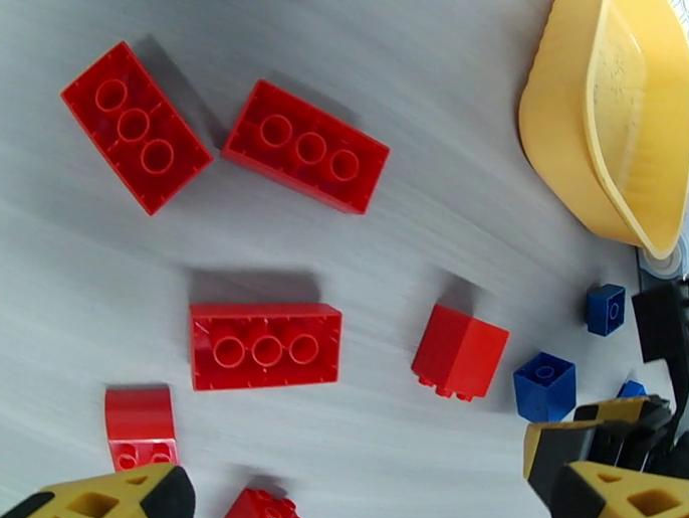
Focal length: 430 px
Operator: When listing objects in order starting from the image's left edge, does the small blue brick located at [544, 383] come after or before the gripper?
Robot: After
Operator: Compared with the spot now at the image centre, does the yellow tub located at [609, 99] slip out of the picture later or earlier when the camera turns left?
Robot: Earlier
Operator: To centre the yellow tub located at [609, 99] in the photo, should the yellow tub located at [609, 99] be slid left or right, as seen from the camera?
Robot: Left
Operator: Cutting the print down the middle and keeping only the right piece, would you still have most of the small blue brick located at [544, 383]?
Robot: Yes
